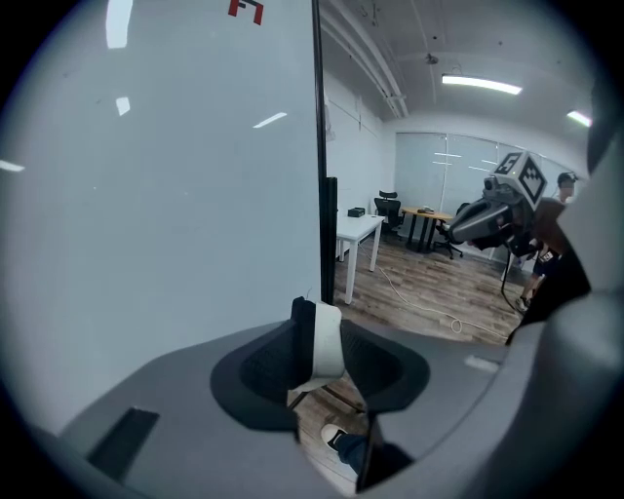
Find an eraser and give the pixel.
x=327, y=341
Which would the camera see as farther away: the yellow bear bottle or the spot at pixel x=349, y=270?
Not in the image
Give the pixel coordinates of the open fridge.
No open fridge in this image
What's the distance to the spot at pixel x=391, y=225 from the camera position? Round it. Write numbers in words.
One hundred seventeen inches
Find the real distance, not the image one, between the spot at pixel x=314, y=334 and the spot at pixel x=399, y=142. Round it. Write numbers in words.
One hundred fifty-three inches
